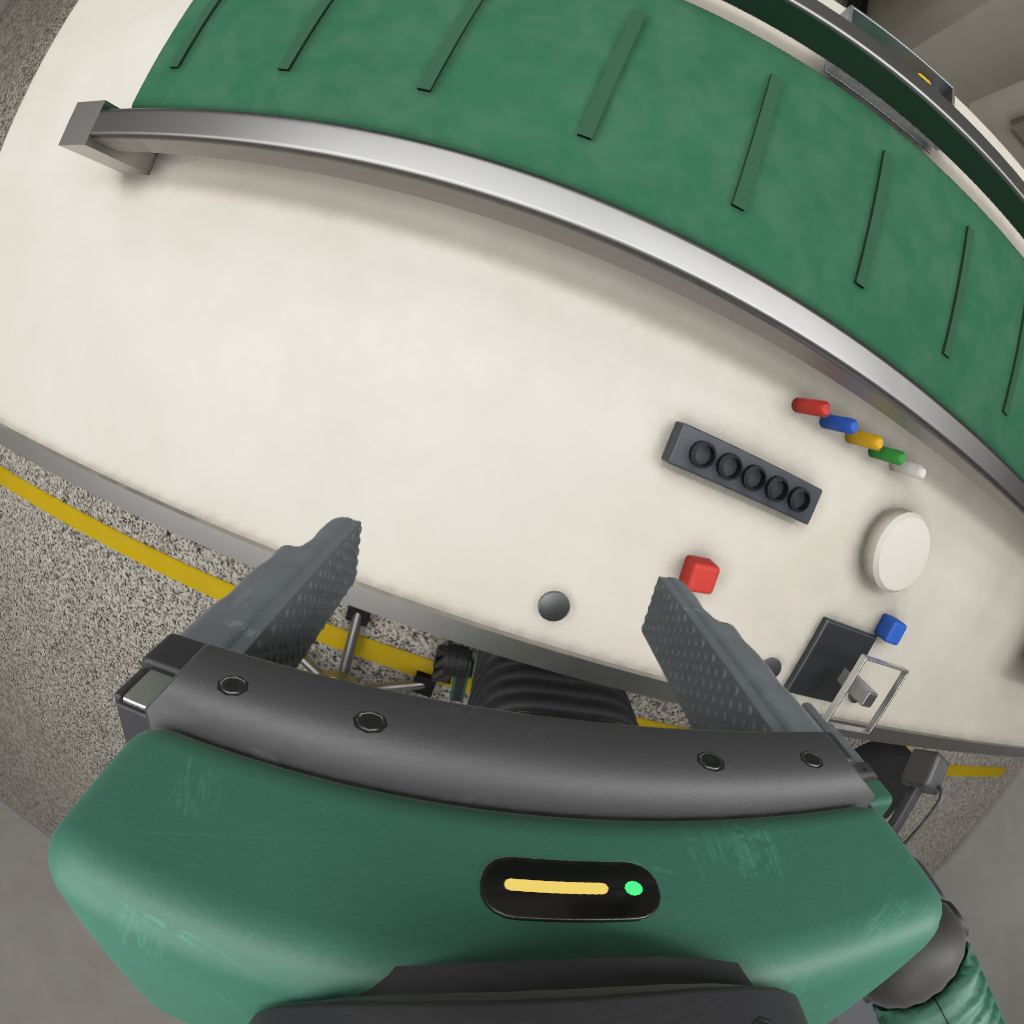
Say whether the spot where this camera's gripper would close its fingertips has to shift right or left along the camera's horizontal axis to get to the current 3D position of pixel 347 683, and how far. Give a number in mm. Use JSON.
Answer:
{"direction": "left", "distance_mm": 23}

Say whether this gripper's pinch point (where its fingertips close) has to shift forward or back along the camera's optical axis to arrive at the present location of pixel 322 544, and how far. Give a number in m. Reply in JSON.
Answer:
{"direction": "back", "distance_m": 0.038}

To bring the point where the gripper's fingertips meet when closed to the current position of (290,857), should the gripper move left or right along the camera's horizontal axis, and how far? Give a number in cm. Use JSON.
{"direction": "left", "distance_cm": 2.0}

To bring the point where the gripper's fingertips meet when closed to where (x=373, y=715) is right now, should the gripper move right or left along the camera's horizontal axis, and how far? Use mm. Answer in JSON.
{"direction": "left", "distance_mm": 17}

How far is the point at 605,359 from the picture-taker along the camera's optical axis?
547 mm

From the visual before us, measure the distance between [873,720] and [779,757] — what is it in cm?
75.6

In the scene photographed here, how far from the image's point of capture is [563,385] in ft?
1.818

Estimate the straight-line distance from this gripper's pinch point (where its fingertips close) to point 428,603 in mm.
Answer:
456

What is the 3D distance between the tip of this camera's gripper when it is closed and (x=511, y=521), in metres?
0.410

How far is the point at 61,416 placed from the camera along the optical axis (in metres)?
0.538

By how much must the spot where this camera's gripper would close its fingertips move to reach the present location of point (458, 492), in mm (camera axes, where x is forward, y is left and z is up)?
(400, 60, 47)

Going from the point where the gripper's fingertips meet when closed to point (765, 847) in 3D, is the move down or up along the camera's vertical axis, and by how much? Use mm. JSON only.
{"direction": "down", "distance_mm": 17}

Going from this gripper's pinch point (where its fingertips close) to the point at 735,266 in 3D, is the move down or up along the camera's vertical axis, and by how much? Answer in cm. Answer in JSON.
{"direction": "up", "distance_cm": 24.7}

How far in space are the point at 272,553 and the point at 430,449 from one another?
0.241 m

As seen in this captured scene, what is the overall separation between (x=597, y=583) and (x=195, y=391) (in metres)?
0.564

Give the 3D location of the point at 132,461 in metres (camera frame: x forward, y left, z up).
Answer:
(0.561, 0.522, 0.069)

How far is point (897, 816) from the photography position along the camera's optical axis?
213mm

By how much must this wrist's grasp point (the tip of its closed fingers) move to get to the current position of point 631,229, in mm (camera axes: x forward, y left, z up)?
(199, -105, 268)

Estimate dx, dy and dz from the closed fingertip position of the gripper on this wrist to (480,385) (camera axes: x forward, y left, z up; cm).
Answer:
(36.8, 3.3, 16.6)

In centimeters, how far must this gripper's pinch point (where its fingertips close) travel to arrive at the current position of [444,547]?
42.4
